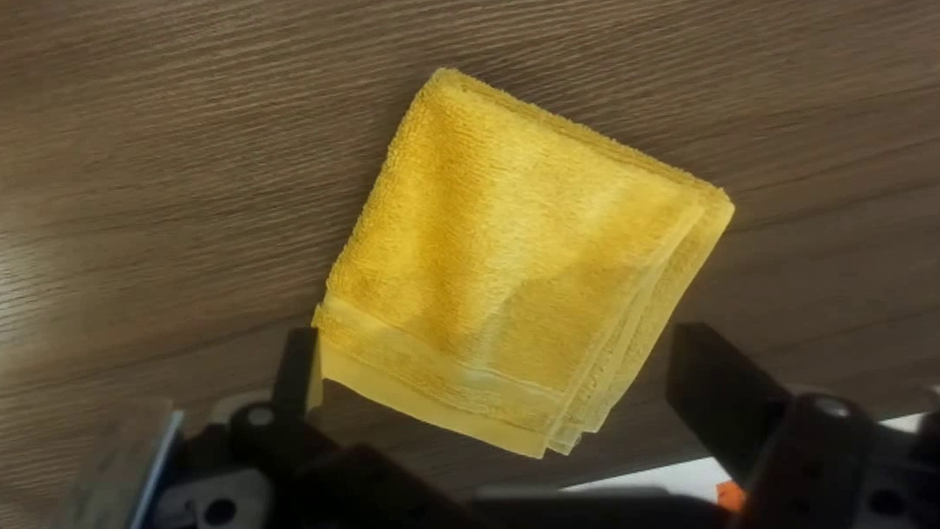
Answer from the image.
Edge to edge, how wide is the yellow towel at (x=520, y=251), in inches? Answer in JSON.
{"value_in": 7.0}
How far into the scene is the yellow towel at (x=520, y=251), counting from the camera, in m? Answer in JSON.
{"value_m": 0.338}
